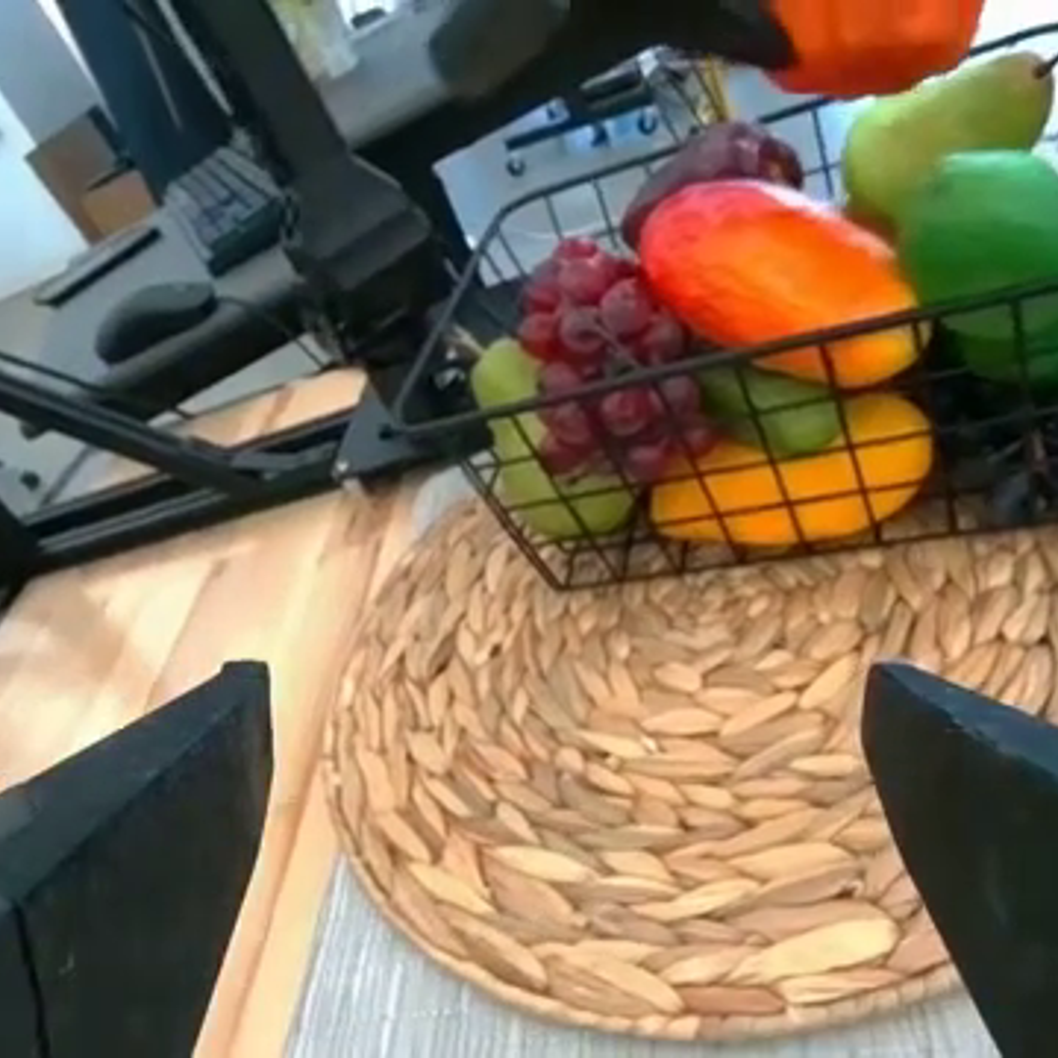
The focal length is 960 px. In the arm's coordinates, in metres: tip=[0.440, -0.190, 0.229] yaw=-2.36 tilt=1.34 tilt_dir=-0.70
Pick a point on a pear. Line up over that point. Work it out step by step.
Pear: at (962, 121)
Spot straight below the gripper: below the picture
Gap right in the picture: about 0.157 m
Gap up in the picture: about 0.312 m
Picture right, in the arm's axes = (cos(yaw), sin(yaw)) = (cos(-2.36), sin(-2.36)) = (-0.710, -0.704)
Picture up, in the arm's axes = (-sin(yaw), cos(yaw)) = (0.704, -0.710)
Move = gap right * picture right + gap up * picture up = 0.157 * (-0.710, -0.704) + 0.312 * (0.704, -0.710) = (0.108, -0.332) m
Goal = tip + move = (0.440, -0.190) + (0.108, -0.332) = (0.548, -0.522) m
Distance to move = sqrt(0.108^2 + (-0.332)^2) = 0.349 m
Lined up to begin with (within 0.02 m)? 0.349 >= 0.02, so no
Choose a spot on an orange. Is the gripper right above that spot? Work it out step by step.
Orange: at (794, 465)
Spot straight below the gripper: below the picture
Gap right in the picture: about 0.057 m
Gap up in the picture: about 0.236 m
Picture right, in the arm's axes = (cos(yaw), sin(yaw)) = (cos(-2.36), sin(-2.36)) = (-0.710, -0.704)
Picture up, in the arm's axes = (-sin(yaw), cos(yaw)) = (0.704, -0.710)
Move = gap right * picture right + gap up * picture up = 0.057 * (-0.710, -0.704) + 0.236 * (0.704, -0.710) = (0.126, -0.208) m
Goal = tip + move = (0.440, -0.190) + (0.126, -0.208) = (0.566, -0.398) m
Distance to move = sqrt(0.126^2 + (-0.208)^2) = 0.243 m
Lined up (within 0.02 m)? 0.243 >= 0.02, so no
